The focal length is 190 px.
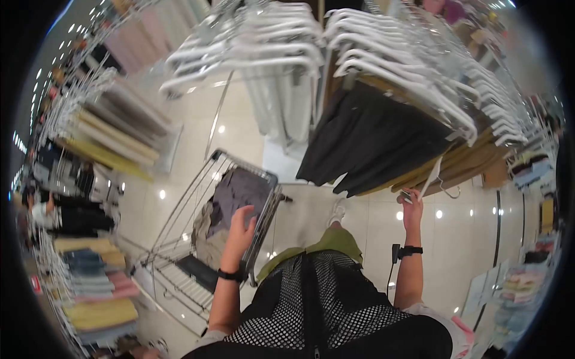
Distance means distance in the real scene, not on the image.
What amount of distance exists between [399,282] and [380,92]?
550mm

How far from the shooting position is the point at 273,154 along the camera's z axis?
61.75 inches

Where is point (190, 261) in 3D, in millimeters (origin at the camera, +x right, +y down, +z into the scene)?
(-541, 460, 811)

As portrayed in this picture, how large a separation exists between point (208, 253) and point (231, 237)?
1.807ft

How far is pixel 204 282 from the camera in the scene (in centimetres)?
74.8

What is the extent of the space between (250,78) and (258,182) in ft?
1.820

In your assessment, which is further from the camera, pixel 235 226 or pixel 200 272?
pixel 200 272

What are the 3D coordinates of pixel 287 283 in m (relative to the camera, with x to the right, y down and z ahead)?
(-0.007, 0.236, 0.357)

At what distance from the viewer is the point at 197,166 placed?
167.3 cm

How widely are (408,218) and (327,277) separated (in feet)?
1.310

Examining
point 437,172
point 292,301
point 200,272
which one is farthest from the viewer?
point 200,272

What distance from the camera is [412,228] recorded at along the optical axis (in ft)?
1.700

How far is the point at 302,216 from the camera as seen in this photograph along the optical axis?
1.489 meters

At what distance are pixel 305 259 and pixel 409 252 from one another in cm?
36.3

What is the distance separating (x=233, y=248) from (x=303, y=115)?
3.014 ft

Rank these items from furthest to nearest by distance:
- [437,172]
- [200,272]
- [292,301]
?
[200,272] > [437,172] > [292,301]

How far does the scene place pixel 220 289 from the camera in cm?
39.7

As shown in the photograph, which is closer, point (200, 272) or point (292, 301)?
point (292, 301)

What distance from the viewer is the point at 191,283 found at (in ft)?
2.269

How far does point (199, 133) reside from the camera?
1.738m

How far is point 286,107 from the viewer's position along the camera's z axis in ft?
3.467

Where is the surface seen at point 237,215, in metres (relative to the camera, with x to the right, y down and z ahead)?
(-0.153, 0.114, 0.515)
